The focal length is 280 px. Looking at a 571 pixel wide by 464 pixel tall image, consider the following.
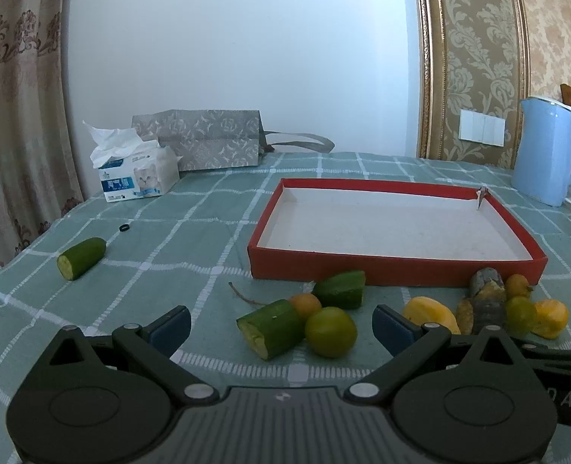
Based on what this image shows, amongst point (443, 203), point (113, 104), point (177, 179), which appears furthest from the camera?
point (113, 104)

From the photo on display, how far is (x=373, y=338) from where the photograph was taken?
0.19 meters

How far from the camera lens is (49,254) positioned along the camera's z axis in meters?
0.30

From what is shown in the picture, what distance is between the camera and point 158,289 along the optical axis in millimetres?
247

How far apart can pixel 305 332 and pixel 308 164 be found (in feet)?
1.50

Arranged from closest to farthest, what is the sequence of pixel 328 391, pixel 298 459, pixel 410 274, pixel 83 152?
pixel 298 459
pixel 328 391
pixel 410 274
pixel 83 152

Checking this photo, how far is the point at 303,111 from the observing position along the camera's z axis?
78.1 cm

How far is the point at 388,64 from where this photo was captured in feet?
2.25

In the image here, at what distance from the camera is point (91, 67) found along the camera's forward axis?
0.73 meters

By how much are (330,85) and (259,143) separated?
34.5 cm

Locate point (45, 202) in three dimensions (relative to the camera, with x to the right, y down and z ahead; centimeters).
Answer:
(-86.0, -11.5, 73.8)

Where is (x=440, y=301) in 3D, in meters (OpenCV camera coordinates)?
(0.138, 0.061, 0.218)

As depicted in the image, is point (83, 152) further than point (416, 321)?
Yes

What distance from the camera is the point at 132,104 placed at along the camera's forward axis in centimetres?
79.6

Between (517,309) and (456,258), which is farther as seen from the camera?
(456,258)

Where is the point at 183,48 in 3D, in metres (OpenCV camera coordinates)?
(-0.314, -0.577, 0.705)

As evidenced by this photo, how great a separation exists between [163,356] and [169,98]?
0.92 meters

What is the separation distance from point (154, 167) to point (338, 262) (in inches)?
14.20

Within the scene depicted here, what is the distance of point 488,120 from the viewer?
631mm

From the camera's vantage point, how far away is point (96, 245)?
28.7 centimetres

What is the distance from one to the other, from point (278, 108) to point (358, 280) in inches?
27.80

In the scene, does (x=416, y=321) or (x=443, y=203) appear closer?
(x=416, y=321)

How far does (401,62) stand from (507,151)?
1.420ft
